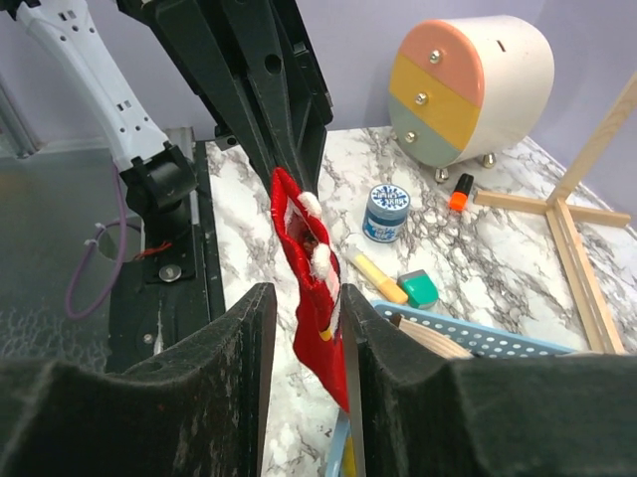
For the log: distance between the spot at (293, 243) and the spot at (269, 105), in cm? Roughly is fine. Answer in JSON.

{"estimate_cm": 7}

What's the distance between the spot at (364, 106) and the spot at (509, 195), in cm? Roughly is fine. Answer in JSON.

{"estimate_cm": 37}

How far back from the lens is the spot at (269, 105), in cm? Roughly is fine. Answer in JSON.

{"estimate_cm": 19}

